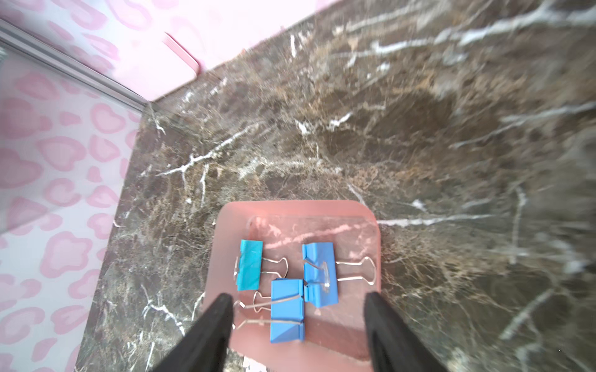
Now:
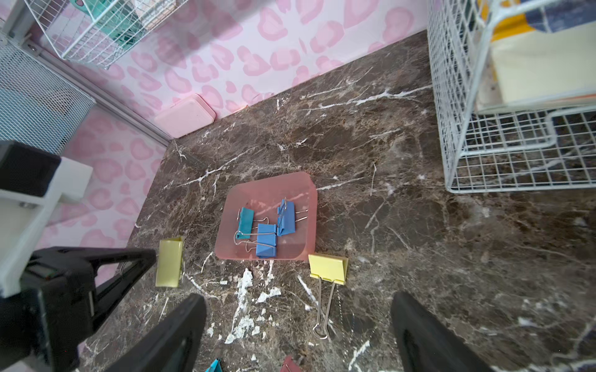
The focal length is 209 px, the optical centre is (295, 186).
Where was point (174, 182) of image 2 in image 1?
[152, 168]
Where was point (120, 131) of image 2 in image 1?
[72, 96]
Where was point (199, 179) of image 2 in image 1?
[182, 169]
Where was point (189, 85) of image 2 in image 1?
[149, 17]
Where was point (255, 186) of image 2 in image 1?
[262, 205]
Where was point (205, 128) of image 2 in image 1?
[186, 87]
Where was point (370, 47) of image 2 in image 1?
out of view
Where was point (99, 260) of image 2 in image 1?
moved
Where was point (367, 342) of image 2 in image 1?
out of view
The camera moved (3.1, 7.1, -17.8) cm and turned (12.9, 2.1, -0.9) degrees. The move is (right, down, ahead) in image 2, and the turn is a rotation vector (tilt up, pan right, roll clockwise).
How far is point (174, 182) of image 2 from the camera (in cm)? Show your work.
In image 1: (152, 168)
Lens distortion: small
Without the rotation = (152, 168) rotated by (-12.9, -2.1, 0.9) degrees = (140, 213)
Shift in x = 140 - 174 = -34 px
Pixels from centre = 140 - 295 = -155 px
Depth = (focal length * move right - pixels from centre * move ahead) / shift = (209 * 3.1 - (-155) * (-17.8)) / (-34) = (647.9 - 2759) / (-34) = -2111.1 / (-34) = 62.1 cm
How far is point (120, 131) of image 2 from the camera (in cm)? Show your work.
In image 1: (72, 96)
Lens distortion: small, but non-square pixels can throw off triangulation
Depth by eye ≈ 67.4 cm
